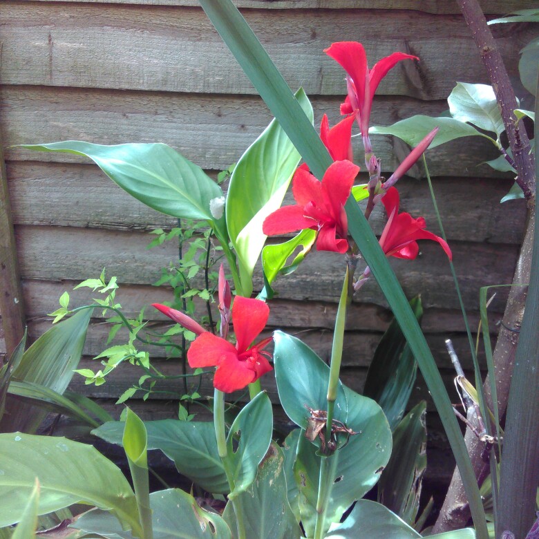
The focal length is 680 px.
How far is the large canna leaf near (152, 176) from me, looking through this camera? about 1.21 m
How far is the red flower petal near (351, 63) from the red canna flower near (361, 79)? about 0.03 m
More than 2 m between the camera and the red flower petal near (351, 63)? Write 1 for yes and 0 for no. 0
